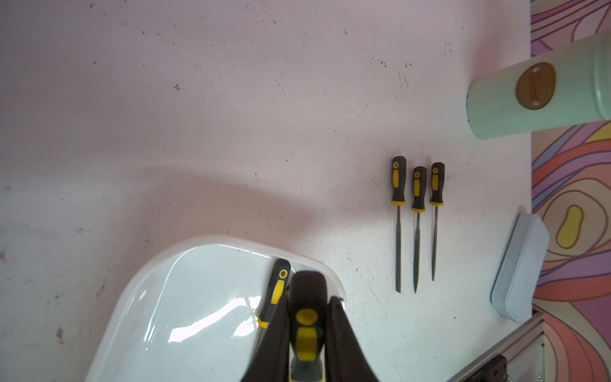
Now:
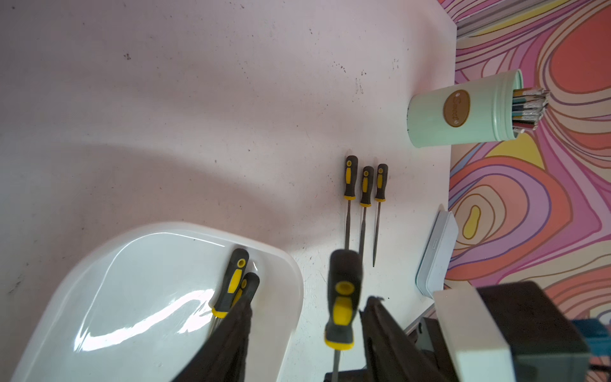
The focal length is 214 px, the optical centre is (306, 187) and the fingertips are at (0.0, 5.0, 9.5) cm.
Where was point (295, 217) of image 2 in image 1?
[337, 226]
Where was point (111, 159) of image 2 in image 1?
[166, 178]
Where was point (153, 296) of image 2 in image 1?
[205, 302]
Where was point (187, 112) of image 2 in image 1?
[228, 129]
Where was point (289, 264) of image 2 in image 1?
[329, 278]
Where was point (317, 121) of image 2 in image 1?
[357, 123]
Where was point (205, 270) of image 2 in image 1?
[249, 280]
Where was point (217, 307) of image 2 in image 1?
[261, 317]
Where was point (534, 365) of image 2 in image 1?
out of view
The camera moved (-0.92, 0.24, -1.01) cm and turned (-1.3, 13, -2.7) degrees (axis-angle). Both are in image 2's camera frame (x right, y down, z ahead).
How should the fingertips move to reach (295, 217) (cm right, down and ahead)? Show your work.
Match in image 1: (337, 226)
Lens distortion: small
With the camera's turn undone = (337, 226) rotated by (1.3, -13, 2.7) degrees = (286, 221)
Parallax in x = 286 − 295 = -9 px, too small to triangulate
Depth ≈ 27.0 cm
Right of the camera ≈ -1.4 cm
Down from the camera ≈ 3.5 cm
From the fingertips = (right, down, depth) − fingertips = (-1.4, 3.5, 27.0) − (0.0, 5.0, 9.5) = (-1.4, -1.5, 17.5) cm
Would closing now pinch that exact spot? no
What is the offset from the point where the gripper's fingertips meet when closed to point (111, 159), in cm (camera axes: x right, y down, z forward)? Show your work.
Match in image 1: (166, 178)
Lens distortion: small
With the camera's turn undone = (166, 178) rotated by (1.3, -13, 2.7) degrees = (83, 161)
Parallax in x = 83 − 111 = -28 px
Pixels from centre = 83 − 306 = -223 px
Depth = (focal length × move right − pixels from centre × move ahead) / parallax = (214 × (-0.92) − (-223) × (-1.01)) / (-28) = (-196.88 − 225.23) / (-28) = -422.11 / (-28) = 15.1 cm
Right of the camera ≈ -13.9 cm
Down from the camera ≈ -1.9 cm
From the fingertips = (right, down, depth) − fingertips = (-13.9, -1.9, 15.1) − (0.0, 5.0, 9.5) = (-13.9, -6.9, 5.6) cm
Would closing now pinch that exact spot? no
